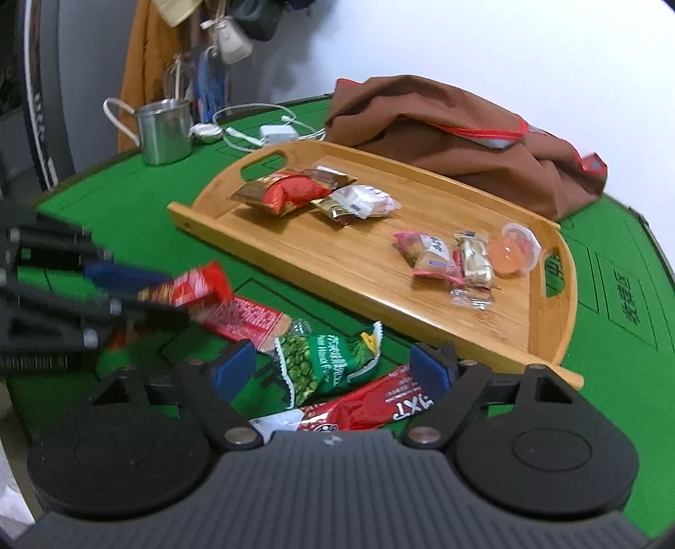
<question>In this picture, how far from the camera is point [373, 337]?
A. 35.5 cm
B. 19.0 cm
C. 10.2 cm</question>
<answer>B</answer>
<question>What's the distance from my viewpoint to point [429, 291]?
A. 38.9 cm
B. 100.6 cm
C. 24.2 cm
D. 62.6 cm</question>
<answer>C</answer>
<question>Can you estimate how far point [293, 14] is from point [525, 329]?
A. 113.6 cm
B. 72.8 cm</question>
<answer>A</answer>
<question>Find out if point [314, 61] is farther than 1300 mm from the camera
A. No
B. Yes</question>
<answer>A</answer>
